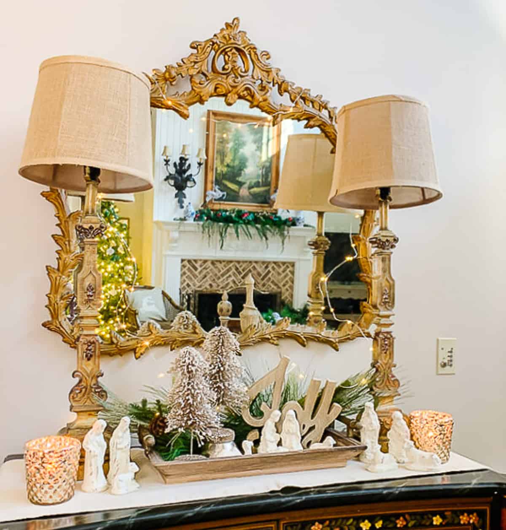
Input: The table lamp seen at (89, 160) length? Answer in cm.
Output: around 75.4 centimetres
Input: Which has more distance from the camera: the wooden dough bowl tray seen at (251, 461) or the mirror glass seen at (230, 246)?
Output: the mirror glass
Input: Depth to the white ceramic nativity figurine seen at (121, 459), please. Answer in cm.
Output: around 163.5 centimetres
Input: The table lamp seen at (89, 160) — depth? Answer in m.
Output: around 1.617 metres
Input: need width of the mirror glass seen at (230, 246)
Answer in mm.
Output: around 718 millimetres
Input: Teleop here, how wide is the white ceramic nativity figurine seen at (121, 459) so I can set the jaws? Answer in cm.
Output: around 5.3 centimetres
